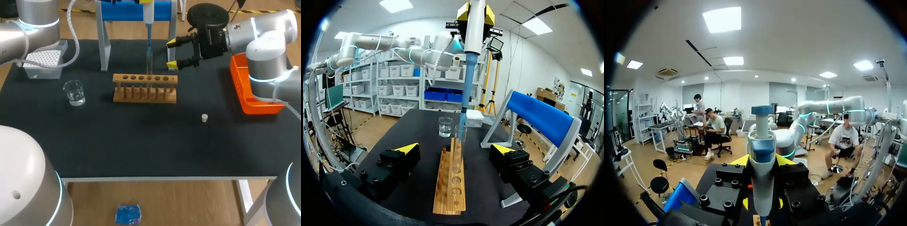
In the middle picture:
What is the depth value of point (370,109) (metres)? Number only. 1.95
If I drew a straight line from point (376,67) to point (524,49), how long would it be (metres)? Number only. 3.92
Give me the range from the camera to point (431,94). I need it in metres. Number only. 1.79
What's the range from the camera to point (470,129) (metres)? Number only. 0.56
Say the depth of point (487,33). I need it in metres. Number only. 0.17
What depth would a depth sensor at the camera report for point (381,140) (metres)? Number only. 0.34
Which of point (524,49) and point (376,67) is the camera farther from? point (524,49)
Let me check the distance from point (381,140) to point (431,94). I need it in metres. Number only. 1.51
